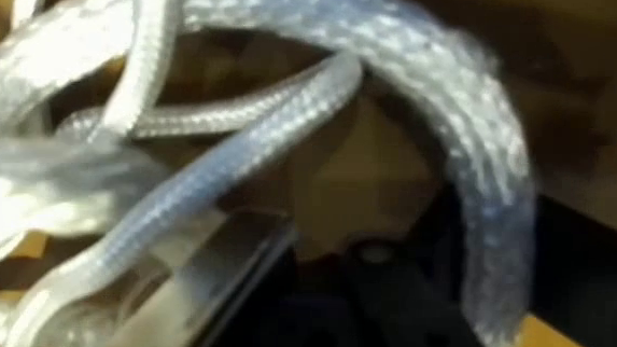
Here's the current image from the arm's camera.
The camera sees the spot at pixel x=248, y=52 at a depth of sixteen centimetres.
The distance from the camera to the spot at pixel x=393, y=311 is eleven centimetres.
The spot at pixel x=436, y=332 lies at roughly ten centimetres from the camera.
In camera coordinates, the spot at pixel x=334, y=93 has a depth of fourteen centimetres.
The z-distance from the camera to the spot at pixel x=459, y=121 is fourteen centimetres.
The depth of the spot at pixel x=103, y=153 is fifteen centimetres.
